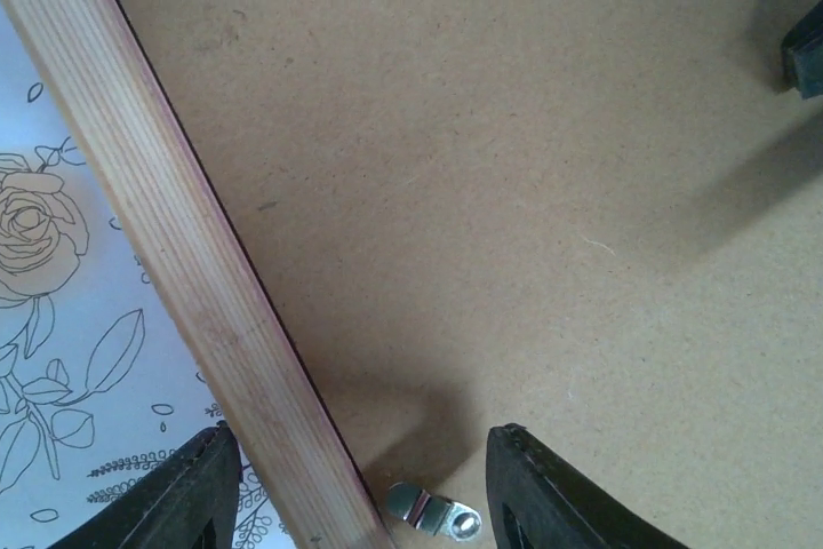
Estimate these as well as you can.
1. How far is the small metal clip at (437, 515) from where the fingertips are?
25 millimeters.
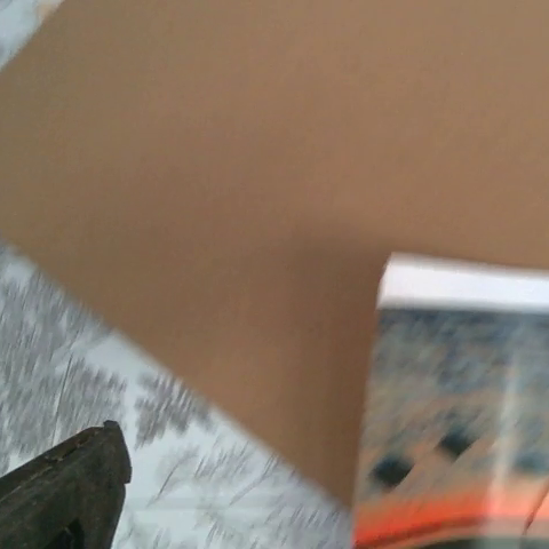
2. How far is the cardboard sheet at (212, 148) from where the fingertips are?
208 millimeters.
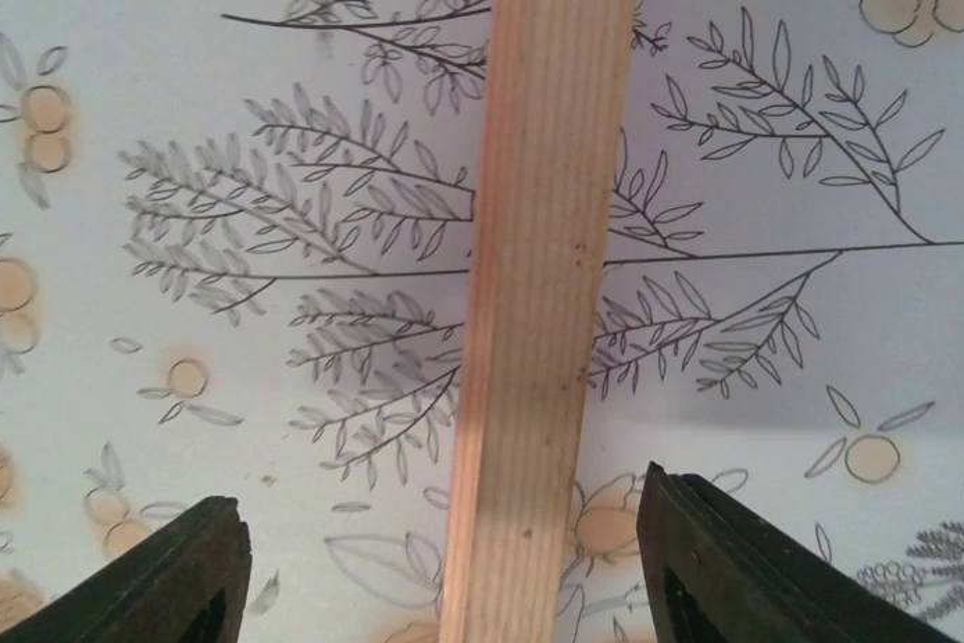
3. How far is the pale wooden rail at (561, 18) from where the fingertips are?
83 millimeters.
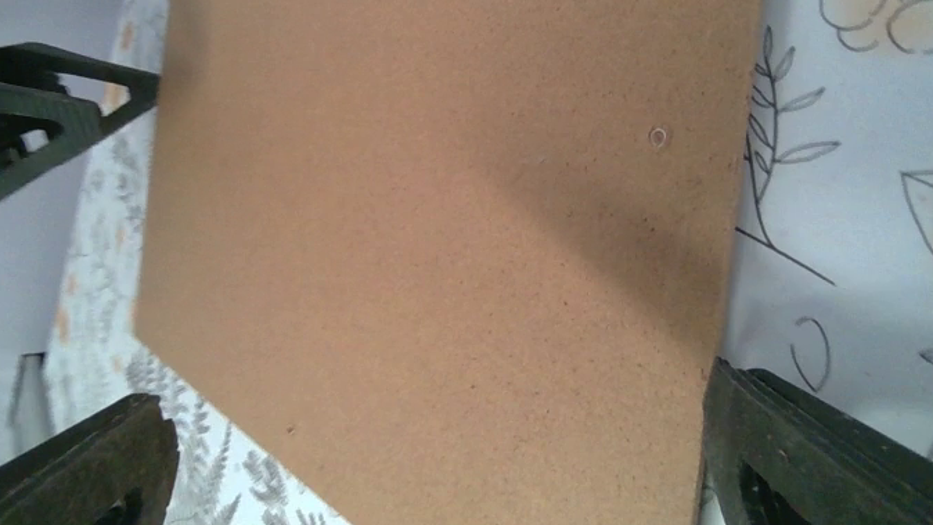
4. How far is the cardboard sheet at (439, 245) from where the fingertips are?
59 millimeters.
